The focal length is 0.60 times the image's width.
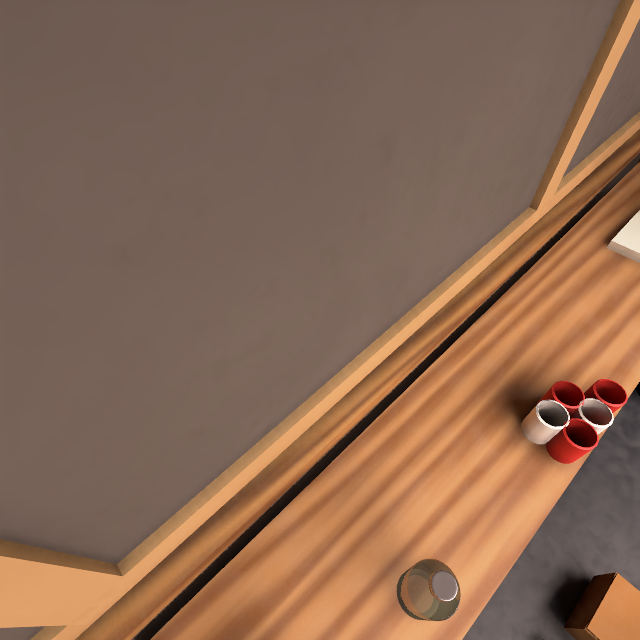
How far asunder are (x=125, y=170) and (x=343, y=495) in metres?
0.638

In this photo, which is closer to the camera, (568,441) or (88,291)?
(88,291)

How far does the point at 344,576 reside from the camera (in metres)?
0.639

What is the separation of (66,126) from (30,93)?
22 mm

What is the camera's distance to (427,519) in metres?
0.681

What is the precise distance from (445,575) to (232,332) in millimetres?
368

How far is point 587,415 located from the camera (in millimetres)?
752

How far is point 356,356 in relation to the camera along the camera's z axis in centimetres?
74.5

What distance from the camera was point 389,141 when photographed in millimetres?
438

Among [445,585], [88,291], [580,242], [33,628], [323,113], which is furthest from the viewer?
[580,242]

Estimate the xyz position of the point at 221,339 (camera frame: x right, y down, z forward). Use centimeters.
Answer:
(-10.8, 2.1, 43.4)

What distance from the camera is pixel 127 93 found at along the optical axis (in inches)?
9.30

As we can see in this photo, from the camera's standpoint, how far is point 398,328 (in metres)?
0.779

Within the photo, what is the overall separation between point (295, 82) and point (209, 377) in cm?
31.4

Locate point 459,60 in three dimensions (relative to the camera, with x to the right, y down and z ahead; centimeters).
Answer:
(15.6, -29.0, 44.1)

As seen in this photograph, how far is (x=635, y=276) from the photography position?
974 mm

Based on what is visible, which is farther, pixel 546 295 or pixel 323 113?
pixel 546 295

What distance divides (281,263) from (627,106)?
1203 mm

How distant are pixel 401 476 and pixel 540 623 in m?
0.455

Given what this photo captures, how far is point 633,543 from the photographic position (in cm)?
87.8

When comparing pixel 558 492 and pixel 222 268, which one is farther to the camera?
pixel 558 492

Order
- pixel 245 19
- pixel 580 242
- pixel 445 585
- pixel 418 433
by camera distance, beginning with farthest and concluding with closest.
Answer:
pixel 580 242 > pixel 418 433 > pixel 445 585 > pixel 245 19

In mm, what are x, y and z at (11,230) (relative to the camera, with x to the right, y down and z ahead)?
(-184, -53, 235)
